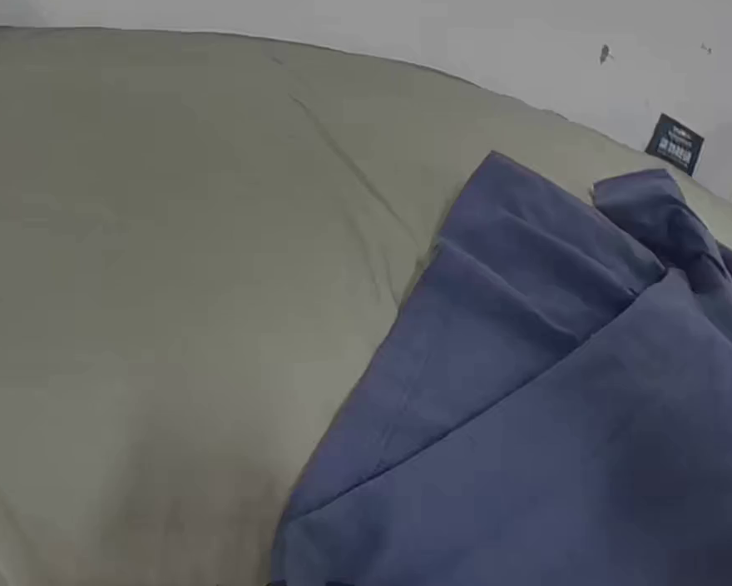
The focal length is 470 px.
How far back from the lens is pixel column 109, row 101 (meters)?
roughly 0.352 m
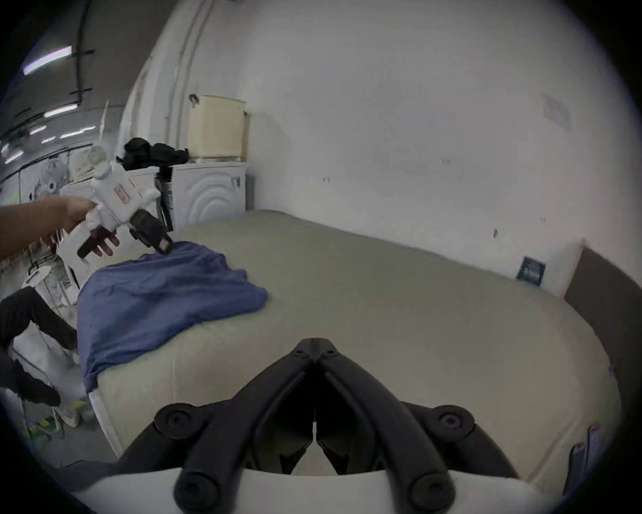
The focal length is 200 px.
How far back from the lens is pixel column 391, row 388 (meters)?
roughly 0.258 m
